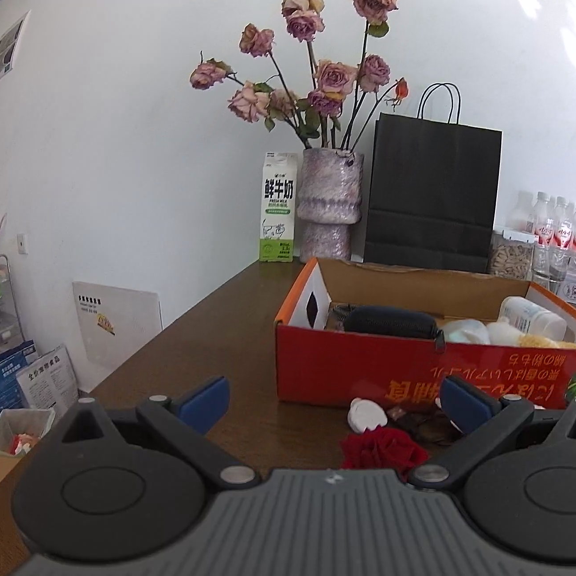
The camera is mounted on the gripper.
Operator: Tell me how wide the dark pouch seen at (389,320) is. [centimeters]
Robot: 2.1 cm
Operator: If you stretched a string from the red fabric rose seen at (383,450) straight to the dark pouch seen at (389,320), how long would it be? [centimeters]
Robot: 9.3 cm
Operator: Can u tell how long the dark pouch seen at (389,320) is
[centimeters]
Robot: 6.6 cm
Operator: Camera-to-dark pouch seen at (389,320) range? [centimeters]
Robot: 23.3 cm
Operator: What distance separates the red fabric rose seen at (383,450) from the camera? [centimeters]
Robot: 17.6 cm
